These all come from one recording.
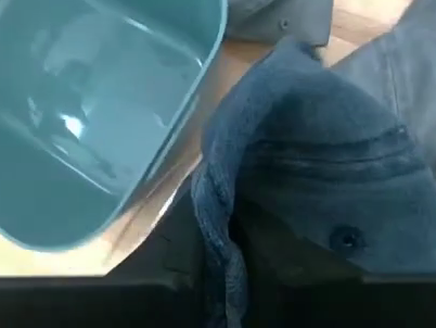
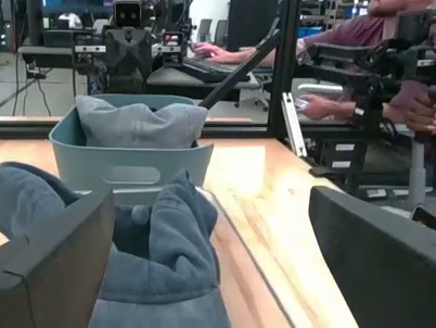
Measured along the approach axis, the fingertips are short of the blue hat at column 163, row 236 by 0.103 m.
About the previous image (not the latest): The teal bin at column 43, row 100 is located 0.260 m from the end effector's fingertips.
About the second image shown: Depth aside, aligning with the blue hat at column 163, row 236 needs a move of 0.019 m left and 0.089 m down.
